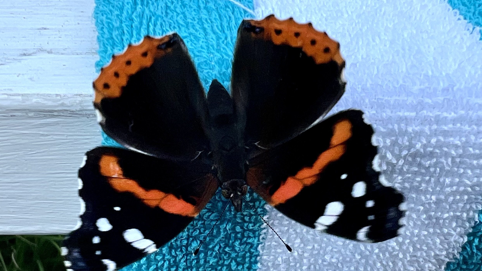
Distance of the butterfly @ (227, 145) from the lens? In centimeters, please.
13.3 cm

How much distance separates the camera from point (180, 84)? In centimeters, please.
13.1 cm

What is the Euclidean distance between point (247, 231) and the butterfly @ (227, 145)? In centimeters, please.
1.5 cm

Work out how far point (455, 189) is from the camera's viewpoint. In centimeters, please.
13.7 cm

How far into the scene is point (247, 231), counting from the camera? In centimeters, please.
13.6 cm

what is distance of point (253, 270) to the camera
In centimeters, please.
13.9 cm

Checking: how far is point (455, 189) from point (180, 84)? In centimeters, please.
5.1 cm

